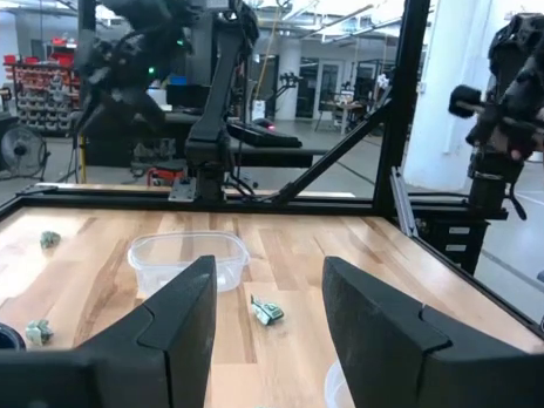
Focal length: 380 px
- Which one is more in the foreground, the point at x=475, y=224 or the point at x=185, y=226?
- the point at x=185, y=226
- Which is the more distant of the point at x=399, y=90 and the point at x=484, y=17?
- the point at x=484, y=17
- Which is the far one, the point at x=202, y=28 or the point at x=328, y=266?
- the point at x=202, y=28
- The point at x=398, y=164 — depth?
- approximately 79.8 centimetres
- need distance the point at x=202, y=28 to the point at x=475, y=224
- approximately 70.3 centimetres
